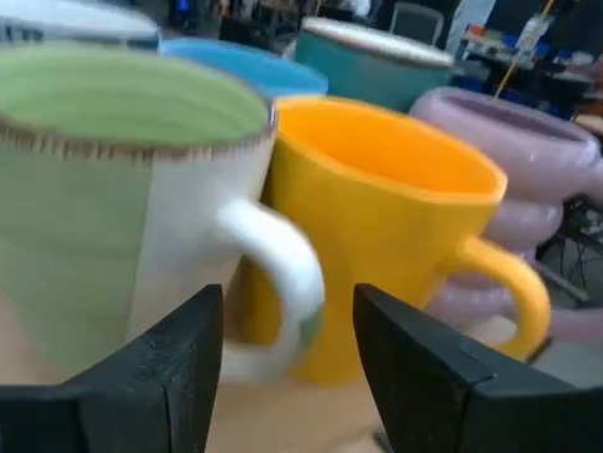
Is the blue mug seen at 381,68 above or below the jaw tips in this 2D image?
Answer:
The blue mug seen at 381,68 appears above the jaw tips in the 2D image.
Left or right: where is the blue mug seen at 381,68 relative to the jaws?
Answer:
Should be right.
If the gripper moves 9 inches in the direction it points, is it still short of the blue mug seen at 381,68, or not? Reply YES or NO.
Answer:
NO
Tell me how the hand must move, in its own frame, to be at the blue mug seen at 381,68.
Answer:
It's 2.2 inches right, 2.3 inches up and 5.2 inches forward in the gripper's frame.
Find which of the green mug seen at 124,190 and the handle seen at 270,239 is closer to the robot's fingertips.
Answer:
It's the handle that's closer.
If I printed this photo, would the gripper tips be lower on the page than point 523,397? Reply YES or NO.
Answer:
NO.
